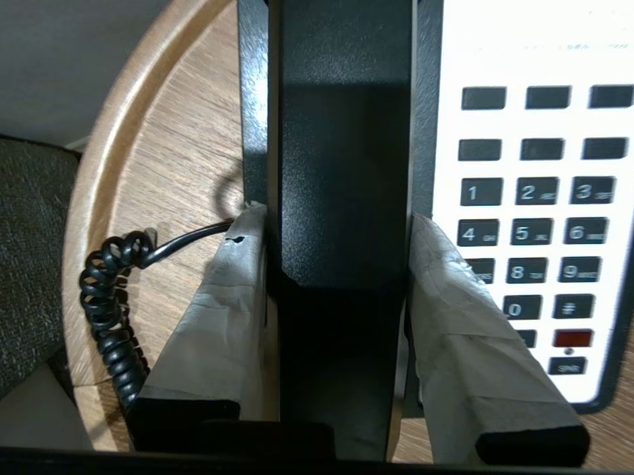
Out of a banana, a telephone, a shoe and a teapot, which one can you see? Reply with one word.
Telephone

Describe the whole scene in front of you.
I'm looking down at a corded desk phone on a wooden table with a curved, raised edge. My two pale, wrapped fingers are on either side of its black handset, with a coiled black cord to the left and a white panel of dark buttons to the right. Part of a dark grey textured surface shows beyond the table on the left.

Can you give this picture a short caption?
A gripper's two tape-wrapped fingers straddle the black handset of a desk phone on a wooden table.

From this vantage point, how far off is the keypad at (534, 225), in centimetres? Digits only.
16.5

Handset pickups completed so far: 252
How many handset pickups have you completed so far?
252 pickups

